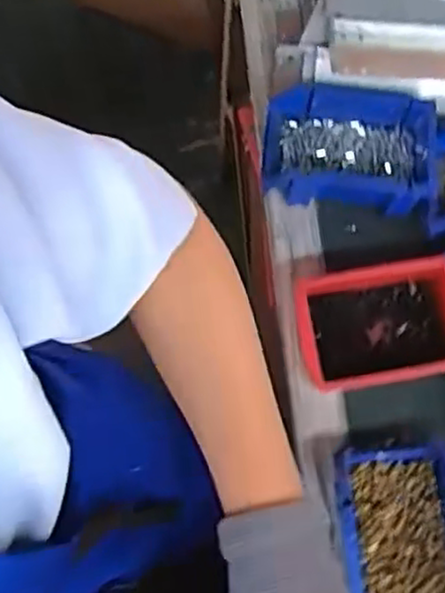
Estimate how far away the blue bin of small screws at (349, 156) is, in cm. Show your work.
Edges: (262, 149), (435, 149)
Actual size ≈ 17.1 cm
Size in pixels = 435 - 262 = 173 px
Focal length ≈ 690 px
Depth = focal length × actual size / size in pixels = 690 × 17.1 / 173 = 68.2 cm
